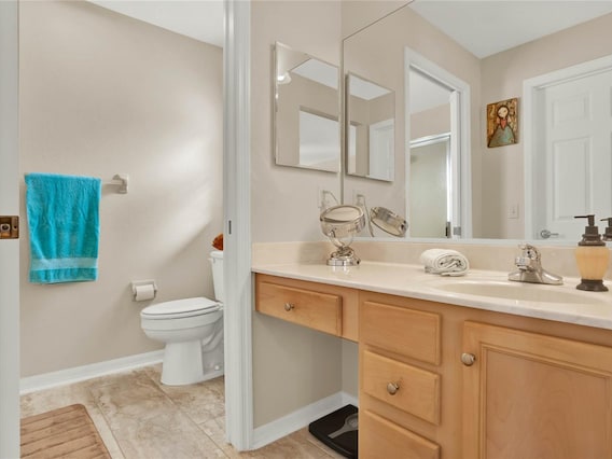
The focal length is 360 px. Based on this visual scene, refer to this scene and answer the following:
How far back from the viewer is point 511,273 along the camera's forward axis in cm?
119

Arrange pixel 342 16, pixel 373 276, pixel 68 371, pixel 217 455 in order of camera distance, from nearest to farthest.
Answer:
pixel 373 276 → pixel 217 455 → pixel 342 16 → pixel 68 371

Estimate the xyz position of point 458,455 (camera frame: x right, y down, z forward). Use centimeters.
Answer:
(37, 55, 86)

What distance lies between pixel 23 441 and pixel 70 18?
2.43 metres

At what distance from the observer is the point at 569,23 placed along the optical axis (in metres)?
1.19

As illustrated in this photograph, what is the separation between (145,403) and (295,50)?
6.69ft

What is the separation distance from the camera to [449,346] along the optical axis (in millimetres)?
873

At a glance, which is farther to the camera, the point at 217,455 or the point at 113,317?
the point at 113,317

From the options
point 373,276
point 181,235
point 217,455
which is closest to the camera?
point 373,276

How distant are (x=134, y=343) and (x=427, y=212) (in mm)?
2229

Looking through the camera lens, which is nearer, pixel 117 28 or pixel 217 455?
pixel 217 455

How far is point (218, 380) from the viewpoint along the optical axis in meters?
2.35

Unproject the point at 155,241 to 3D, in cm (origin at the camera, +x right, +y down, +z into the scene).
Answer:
(-111, 9, 271)

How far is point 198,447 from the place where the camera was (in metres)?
1.60

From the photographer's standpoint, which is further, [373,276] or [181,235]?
[181,235]

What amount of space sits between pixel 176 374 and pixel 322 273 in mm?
1442

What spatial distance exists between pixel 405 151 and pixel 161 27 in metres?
2.17

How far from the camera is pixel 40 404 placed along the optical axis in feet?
6.76

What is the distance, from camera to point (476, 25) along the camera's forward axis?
144 centimetres

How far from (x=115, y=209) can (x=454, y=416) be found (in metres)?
2.45

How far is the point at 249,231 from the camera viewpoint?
1.59 metres

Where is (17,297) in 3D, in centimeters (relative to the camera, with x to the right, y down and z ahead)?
(-85, 20, 109)

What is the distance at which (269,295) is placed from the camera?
1526mm
